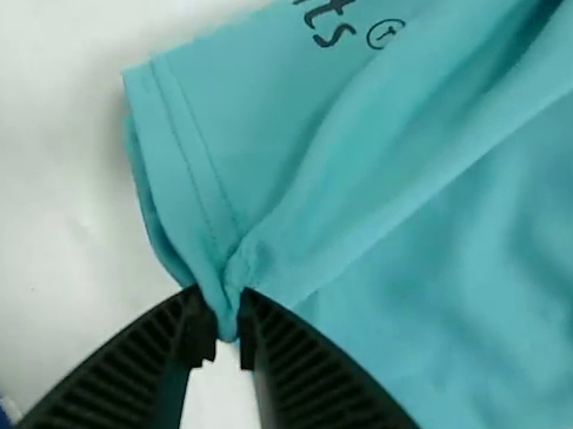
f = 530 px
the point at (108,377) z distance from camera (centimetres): 9.4
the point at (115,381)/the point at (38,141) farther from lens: point at (38,141)
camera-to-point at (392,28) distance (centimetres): 17.6
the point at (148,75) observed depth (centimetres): 17.1
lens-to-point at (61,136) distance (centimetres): 19.6
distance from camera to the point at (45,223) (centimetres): 20.4
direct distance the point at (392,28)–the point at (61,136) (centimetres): 12.4
